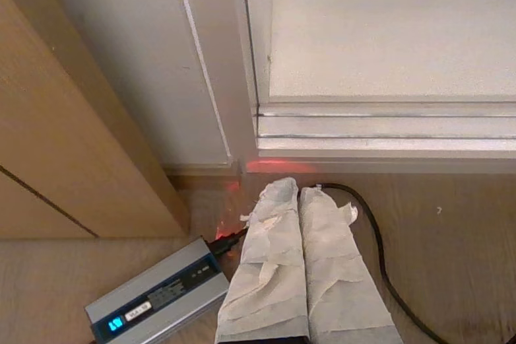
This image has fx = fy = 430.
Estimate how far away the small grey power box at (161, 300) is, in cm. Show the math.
Actual size ≈ 22.0 cm
Edges: (96, 340), (218, 266)
Apparent size = √((218 - 96)² + (340 - 266)²) = 143 px
Depth = focal length · actual size / apparent size = 430 · 22.0 / 143 = 66.2 cm
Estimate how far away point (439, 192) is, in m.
0.760
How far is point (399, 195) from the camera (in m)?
0.762
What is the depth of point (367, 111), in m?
0.747
